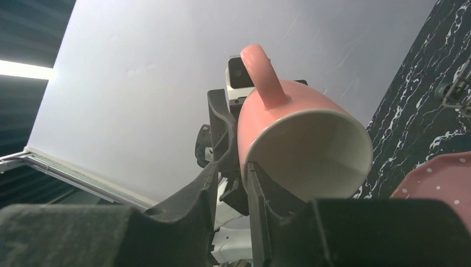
Query: If the gripper moves left in the camera's view, relative to the pink mug located at [306, 141] is it heading away from it or toward it?
Options: toward it | away from it
Result: away from it
Query: Pulling the pink dotted plate located at [439, 180] to centre it in the picture: is the leading edge its left or right side?
Options: left | right
Result: left
